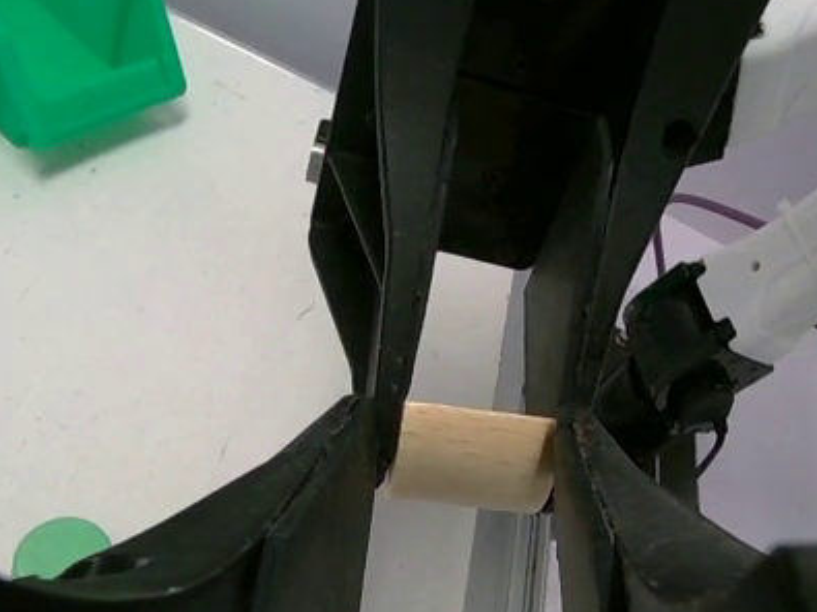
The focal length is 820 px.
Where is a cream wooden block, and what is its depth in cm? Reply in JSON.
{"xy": [482, 460], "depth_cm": 15.2}
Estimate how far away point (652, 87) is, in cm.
16.2
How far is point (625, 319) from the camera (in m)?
0.53
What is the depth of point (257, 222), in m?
0.56
